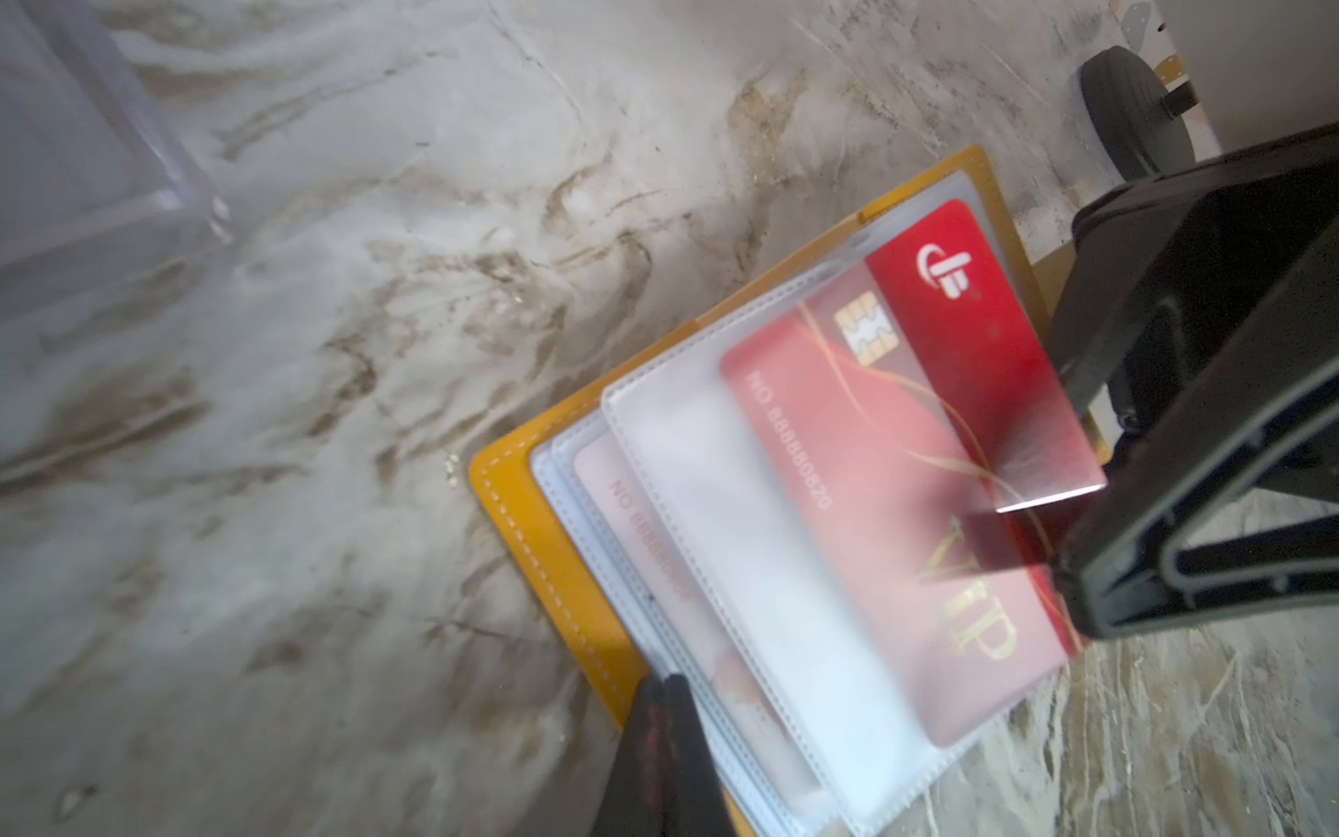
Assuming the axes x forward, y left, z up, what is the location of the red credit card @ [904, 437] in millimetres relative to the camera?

(88, -45, 0)

